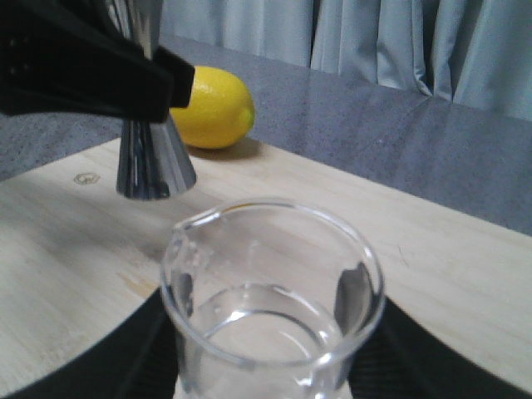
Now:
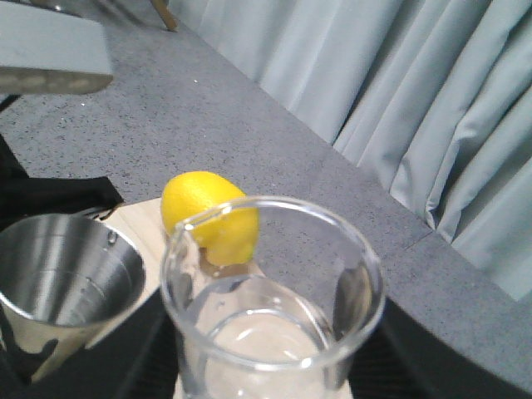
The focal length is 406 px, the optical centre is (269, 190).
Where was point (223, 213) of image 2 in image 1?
moved
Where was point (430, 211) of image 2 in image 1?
[420, 79]
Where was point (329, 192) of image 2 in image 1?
[319, 95]
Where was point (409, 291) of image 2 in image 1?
[424, 136]
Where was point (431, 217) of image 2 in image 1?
[424, 84]
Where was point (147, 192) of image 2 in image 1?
hidden
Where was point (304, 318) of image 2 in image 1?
moved
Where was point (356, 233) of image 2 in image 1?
moved
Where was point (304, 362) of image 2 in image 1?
moved
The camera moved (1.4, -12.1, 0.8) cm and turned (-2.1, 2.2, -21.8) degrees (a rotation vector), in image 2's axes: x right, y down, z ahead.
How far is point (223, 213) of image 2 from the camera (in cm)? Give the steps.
Same point in image 1: it moved, so can't triangulate
Depth by eye ≈ 10.4 cm
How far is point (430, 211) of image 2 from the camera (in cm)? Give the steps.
Same point in image 1: (420, 79)
Lens distortion: small
Corrected for the turn = (420, 79) rotated by (2.1, -2.2, 21.8) degrees = (437, 126)
Shift in y = 126 − 211 = -85 px
Pixels from centre = 126 − 190 = -64 px
Depth = (focal length × move down − pixels from centre × move ahead) / shift = (406 × (-12.1) − (-64) × 0.8) / (-85) = (-4912.6 − (-51.2)) / (-85) = -4861.4 / (-85) = 57.2 cm
